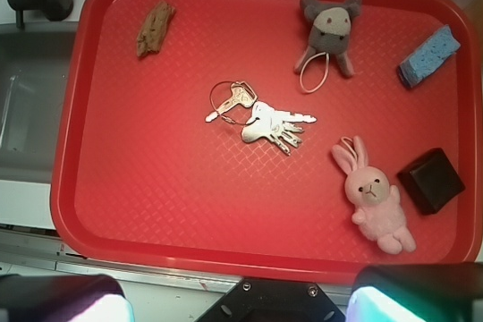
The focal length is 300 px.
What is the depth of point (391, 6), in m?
0.30
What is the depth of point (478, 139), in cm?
26.8
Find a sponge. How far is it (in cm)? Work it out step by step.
Pixel: (429, 56)
Opposite edges: (419, 47), (437, 67)
Span in the image = sqrt((437 - 419)**2 + (67 - 47)**2) = 27 px
Actual span ~ 2.6 cm
Distance from the camera = focal length * actual span / span in the image = 300 * 2.6 / 27 = 28.9 cm
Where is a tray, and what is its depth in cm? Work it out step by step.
Pixel: (173, 201)
Opposite edges: (63, 106), (482, 143)
Span in the image = sqrt((482 - 63)**2 + (143 - 106)**2) = 421 px
Actual span ~ 41.5 cm
Distance from the camera = focal length * actual span / span in the image = 300 * 41.5 / 421 = 29.6 cm
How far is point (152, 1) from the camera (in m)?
0.31
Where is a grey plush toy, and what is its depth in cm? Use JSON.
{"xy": [326, 28], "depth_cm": 26.2}
